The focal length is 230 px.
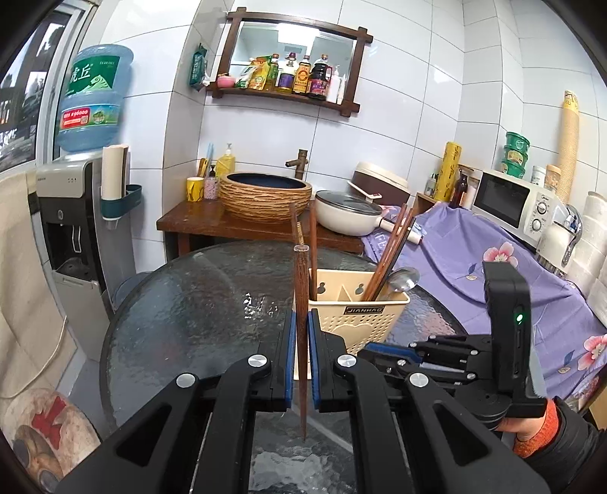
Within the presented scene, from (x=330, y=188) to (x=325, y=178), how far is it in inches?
2.42

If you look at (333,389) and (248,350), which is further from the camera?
(248,350)

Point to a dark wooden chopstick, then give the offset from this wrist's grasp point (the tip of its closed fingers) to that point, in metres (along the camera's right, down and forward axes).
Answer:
(302, 304), offset (0.000, -0.011, -0.015)

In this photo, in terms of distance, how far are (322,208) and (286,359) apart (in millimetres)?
821

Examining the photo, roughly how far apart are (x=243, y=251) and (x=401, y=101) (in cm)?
117.8

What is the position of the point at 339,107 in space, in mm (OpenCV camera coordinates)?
(178, -721, 957)

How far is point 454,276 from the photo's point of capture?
75.6cm

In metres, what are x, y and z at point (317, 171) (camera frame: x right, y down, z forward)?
(0.077, -0.443, 1.167)

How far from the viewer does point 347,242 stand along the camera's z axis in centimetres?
85.4

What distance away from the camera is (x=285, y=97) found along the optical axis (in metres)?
0.916

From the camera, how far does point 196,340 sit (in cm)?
33.8

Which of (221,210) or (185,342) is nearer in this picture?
(185,342)

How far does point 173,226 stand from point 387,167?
3.668ft

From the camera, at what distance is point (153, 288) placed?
0.419m

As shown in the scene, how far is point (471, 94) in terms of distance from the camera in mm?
883

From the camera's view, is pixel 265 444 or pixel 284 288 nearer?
pixel 265 444

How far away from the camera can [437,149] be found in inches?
45.39

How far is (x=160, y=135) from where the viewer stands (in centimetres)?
64.2

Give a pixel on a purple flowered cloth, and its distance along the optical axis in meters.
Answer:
[450,253], 0.841 meters
